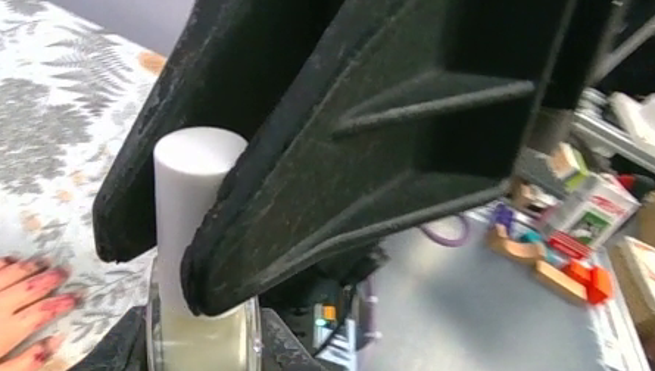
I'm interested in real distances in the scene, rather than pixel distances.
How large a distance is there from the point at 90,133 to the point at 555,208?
69.6 centimetres

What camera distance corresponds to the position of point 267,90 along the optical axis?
0.122m

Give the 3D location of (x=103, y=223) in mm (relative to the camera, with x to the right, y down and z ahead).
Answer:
(-38, 6, 102)

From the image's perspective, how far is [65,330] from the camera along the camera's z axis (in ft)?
1.522

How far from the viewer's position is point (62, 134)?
0.595 metres

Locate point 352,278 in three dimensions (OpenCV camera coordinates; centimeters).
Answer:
(1.9, 7.8, 53.6)

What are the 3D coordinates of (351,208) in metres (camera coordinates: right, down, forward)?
(0.004, 0.004, 0.121)

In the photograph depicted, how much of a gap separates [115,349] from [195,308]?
24 mm

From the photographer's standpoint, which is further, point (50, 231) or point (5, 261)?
point (50, 231)

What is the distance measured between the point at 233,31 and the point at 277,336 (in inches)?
2.30

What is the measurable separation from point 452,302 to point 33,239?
47.7cm

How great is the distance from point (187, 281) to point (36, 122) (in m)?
0.562

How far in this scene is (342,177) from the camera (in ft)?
0.372

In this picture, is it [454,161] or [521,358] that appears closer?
[454,161]

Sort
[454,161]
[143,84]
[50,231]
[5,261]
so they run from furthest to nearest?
[143,84]
[50,231]
[5,261]
[454,161]

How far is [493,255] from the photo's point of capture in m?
0.878

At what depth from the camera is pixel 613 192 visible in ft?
3.081

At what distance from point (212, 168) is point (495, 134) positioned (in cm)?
6.4

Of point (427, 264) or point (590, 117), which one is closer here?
point (427, 264)

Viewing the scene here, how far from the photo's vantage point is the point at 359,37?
101 millimetres

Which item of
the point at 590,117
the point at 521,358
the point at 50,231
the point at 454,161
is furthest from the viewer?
the point at 590,117

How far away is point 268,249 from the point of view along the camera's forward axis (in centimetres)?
10.2

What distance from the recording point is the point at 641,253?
9.242 feet
